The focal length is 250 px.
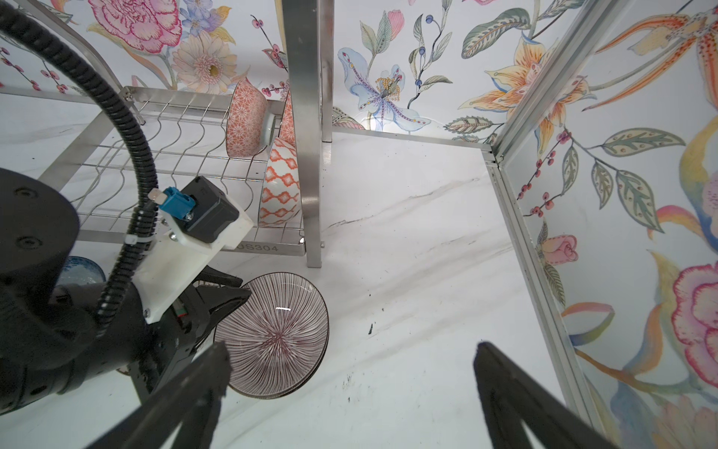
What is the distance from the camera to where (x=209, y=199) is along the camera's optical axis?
0.170m

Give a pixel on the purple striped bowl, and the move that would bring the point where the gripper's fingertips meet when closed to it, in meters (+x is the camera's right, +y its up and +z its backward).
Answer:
(279,334), offset (-0.081, -0.084, -0.202)

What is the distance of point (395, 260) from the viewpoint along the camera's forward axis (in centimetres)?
38.7

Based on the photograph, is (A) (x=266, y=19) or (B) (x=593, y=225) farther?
(A) (x=266, y=19)

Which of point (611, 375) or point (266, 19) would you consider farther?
point (266, 19)

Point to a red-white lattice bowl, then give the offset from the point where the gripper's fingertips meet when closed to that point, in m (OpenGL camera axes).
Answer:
(281,186), offset (-0.079, 0.079, -0.203)

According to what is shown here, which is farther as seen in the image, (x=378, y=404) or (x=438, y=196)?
(x=438, y=196)

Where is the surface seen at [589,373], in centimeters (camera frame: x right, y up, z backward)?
(34.1, -21.4, -35.6)

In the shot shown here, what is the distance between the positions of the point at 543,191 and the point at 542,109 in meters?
0.147

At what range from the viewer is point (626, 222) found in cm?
32.8

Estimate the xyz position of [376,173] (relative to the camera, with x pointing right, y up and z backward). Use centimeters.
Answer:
(5.2, 7.1, -48.6)

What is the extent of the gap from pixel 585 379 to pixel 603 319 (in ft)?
0.288

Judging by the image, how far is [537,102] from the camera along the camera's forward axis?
18.74 inches

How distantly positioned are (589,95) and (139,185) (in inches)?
22.94

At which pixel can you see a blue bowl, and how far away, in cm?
[79, 270], 30.5 cm

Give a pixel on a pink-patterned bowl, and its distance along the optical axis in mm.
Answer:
(247, 121), 368 mm

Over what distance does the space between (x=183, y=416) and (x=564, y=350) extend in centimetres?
49.9

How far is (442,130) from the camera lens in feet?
1.912

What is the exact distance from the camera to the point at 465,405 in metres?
0.294

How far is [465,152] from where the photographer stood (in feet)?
1.776

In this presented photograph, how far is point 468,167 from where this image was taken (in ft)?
1.687
